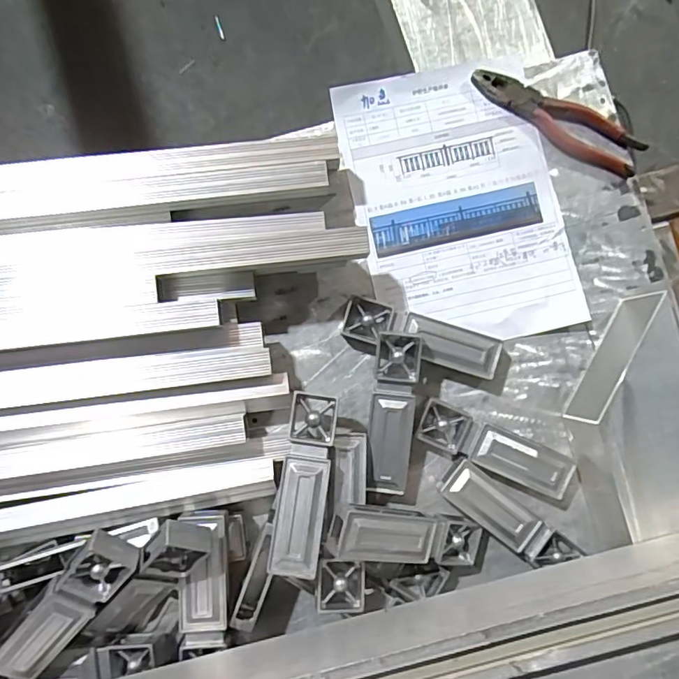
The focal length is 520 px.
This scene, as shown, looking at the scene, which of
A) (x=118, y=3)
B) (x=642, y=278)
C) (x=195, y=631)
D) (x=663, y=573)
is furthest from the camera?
(x=118, y=3)

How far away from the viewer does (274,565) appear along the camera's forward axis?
448 mm

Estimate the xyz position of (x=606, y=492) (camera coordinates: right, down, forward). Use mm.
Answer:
(244, 140, 479)

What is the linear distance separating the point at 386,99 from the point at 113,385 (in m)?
0.394

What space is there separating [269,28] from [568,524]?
3.818ft

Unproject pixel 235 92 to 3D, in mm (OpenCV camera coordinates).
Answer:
(-228, -540, 1147)

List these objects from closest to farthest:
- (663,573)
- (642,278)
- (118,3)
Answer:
(663,573), (642,278), (118,3)

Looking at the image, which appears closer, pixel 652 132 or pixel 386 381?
pixel 386 381

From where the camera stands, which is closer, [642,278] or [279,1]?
[642,278]

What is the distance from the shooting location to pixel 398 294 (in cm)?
53.4

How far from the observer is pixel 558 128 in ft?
1.773

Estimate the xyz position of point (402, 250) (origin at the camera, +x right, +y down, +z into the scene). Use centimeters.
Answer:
(6.4, -9.1, 53.6)

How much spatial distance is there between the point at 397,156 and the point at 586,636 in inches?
17.85

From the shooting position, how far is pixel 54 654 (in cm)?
44.7

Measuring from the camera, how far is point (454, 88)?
54.7 centimetres

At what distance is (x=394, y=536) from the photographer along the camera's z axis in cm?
46.6

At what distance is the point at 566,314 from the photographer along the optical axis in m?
0.529

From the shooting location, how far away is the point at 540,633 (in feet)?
1.277

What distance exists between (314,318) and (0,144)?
0.892 meters

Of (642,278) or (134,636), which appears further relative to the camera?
(642,278)

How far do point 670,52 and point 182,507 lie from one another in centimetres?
140.4

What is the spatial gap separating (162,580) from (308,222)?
34.4 cm

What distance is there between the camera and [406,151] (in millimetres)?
543
